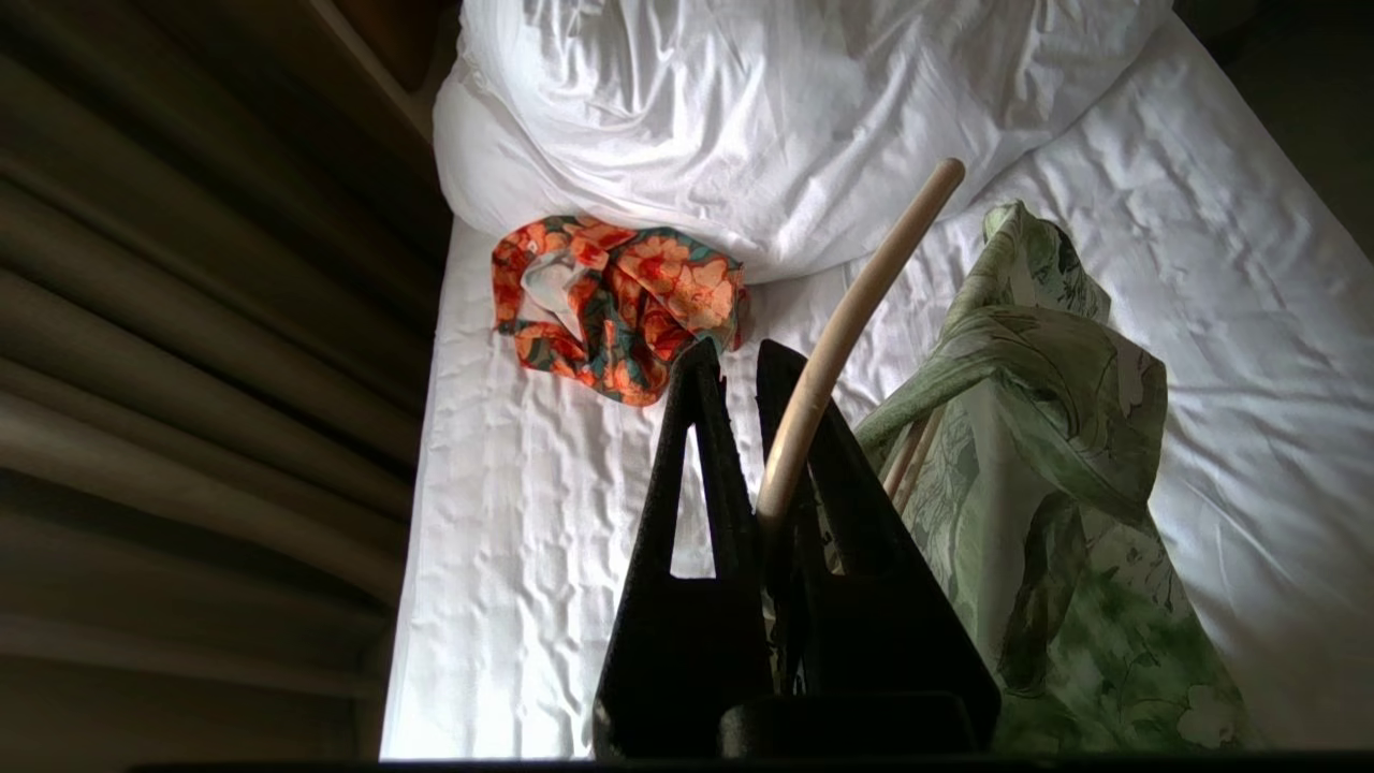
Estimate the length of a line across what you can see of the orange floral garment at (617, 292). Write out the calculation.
Actual size ≈ 22.6 cm
Edge pixels: (603, 393), (626, 229)
Size in pixels = √((626 − 603)² + (393 − 229)²) = 166 px
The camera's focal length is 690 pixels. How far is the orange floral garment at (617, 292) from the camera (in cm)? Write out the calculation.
Depth = focal length × actual size ÷ size in pixels = 690 × 22.6 ÷ 166 = 93.9 cm
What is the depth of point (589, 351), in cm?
94.7
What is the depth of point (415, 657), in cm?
89.1
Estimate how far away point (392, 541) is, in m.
1.647
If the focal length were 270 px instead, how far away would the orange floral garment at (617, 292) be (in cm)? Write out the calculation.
Depth = focal length × actual size ÷ size in pixels = 270 × 22.6 ÷ 166 = 36.8 cm
